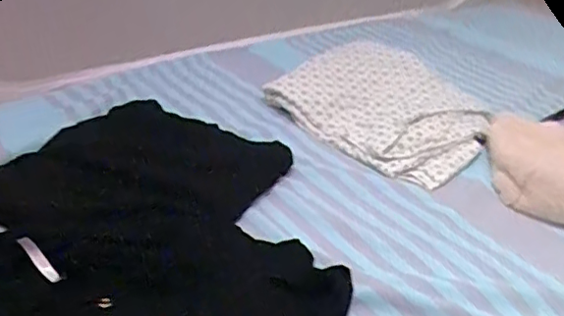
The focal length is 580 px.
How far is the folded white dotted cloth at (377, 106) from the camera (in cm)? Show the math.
Edge pixels: (301, 63), (473, 159)
True size ≈ 31.9 cm
Apparent size = √((473 − 301)² + (159 − 63)²) = 197 px
Distance from the camera = focal length × true size ÷ apparent size = 580 × 31.9 ÷ 197 = 93.9 cm
